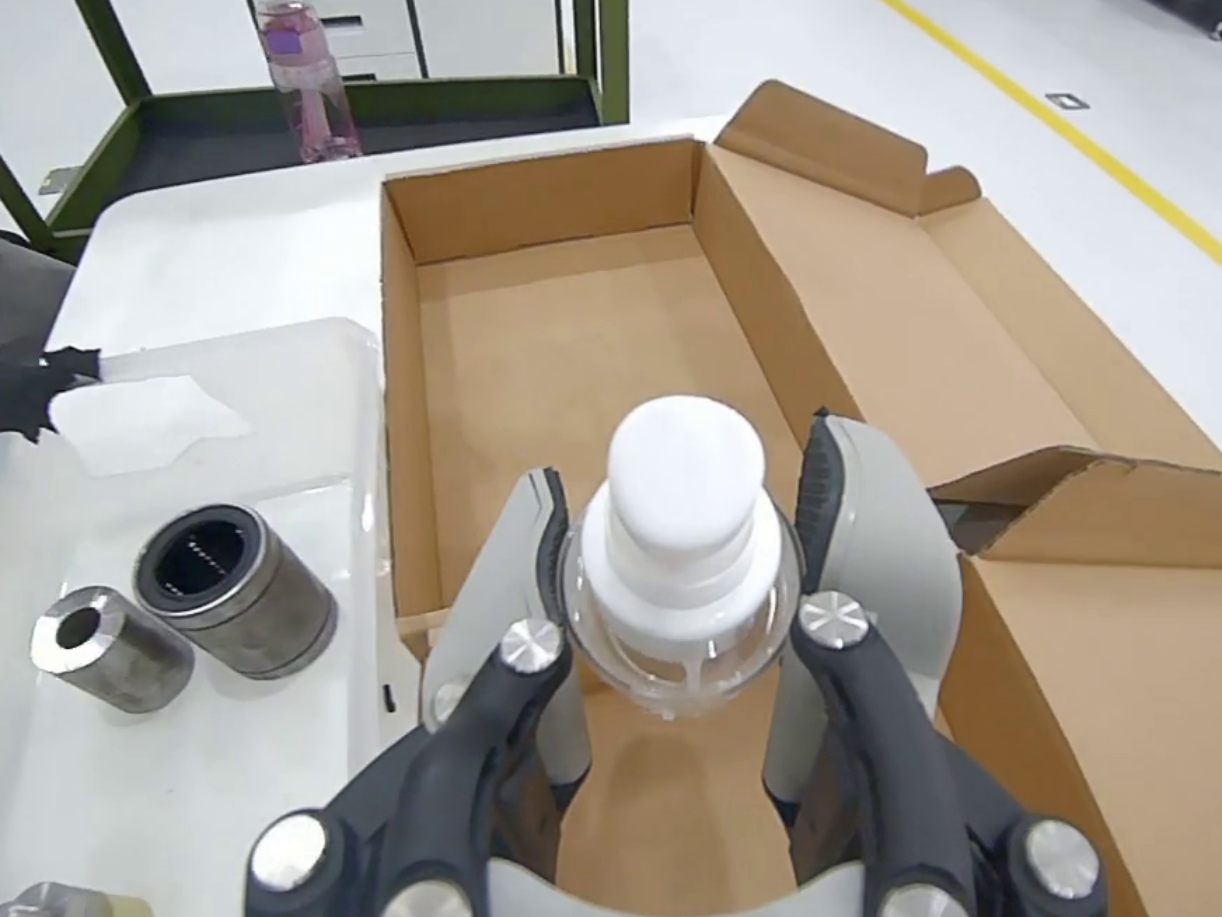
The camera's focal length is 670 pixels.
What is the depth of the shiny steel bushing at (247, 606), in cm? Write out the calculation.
Physical size ≈ 8.3 cm
Edges: (167, 526), (306, 665)
Apparent size = √((306 - 167)² + (665 - 526)²) = 197 px
Depth = focal length · physical size / apparent size = 670 · 8.3 / 197 = 28.2 cm
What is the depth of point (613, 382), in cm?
41.3
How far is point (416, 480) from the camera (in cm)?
32.9
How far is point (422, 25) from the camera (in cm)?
168.1
